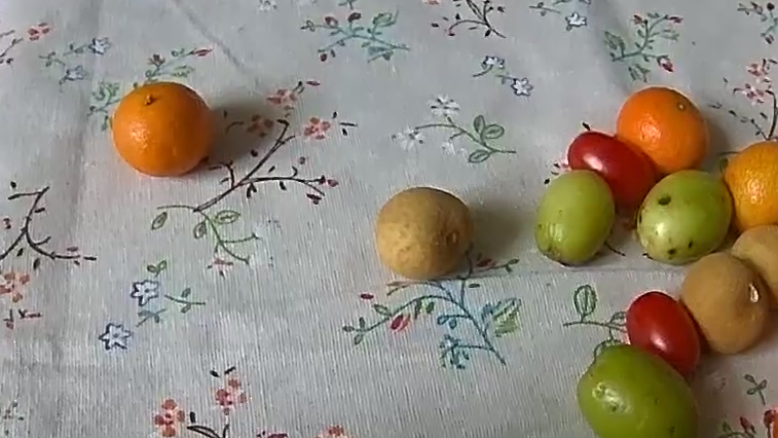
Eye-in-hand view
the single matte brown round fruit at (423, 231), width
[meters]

Approximately 0.029 m.

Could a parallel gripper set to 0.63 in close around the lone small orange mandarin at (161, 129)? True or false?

false

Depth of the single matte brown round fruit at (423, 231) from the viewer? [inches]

Roughly 8.4 in from the viewpoint.

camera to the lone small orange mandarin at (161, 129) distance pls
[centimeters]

Approximately 23.9 cm.

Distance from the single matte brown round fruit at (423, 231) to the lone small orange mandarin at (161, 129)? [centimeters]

9.1 cm or so.

